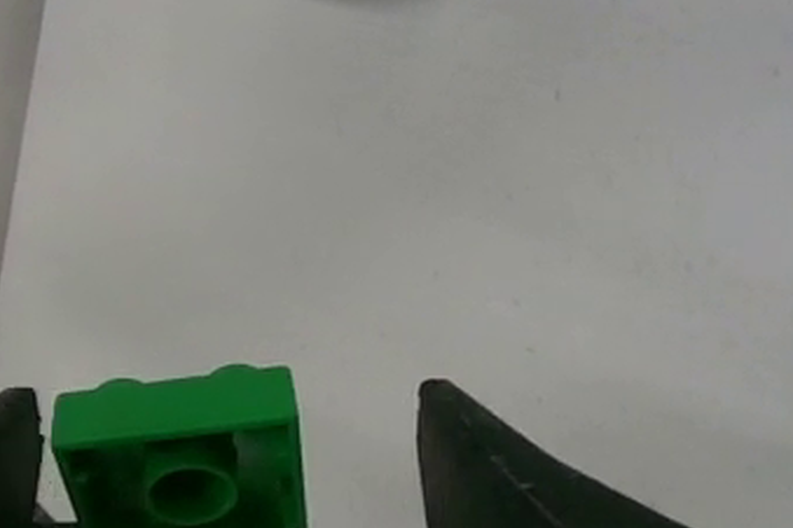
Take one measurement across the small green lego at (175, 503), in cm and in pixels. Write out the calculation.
Real span ≈ 3.1 cm
Edge pixels: (78, 511), (302, 493)
Span in the image = √((302 - 78)² + (511 - 493)²) = 225 px
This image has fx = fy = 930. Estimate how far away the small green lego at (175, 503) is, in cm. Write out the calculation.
Distance from the camera = focal length × real span / span in the image = 930 × 3.1 / 225 = 12.8 cm
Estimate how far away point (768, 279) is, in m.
0.305
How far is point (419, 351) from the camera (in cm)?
41.8
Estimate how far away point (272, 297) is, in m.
0.494
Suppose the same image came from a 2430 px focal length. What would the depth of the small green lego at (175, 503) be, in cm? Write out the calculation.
Distance from the camera = focal length × real span / span in the image = 2430 × 3.1 / 225 = 33.5 cm
